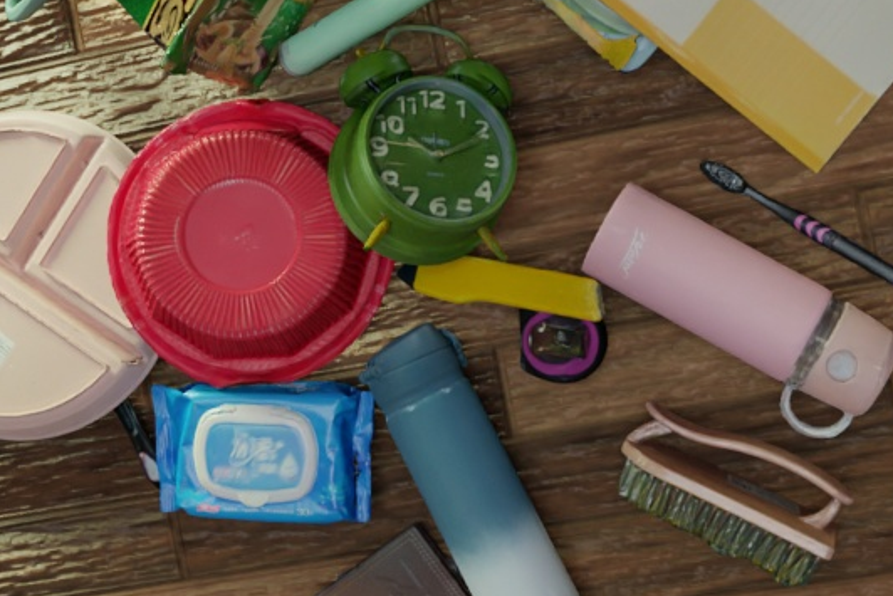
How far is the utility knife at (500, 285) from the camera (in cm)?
99.6
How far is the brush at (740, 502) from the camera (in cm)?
97.6
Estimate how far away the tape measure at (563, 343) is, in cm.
99.9
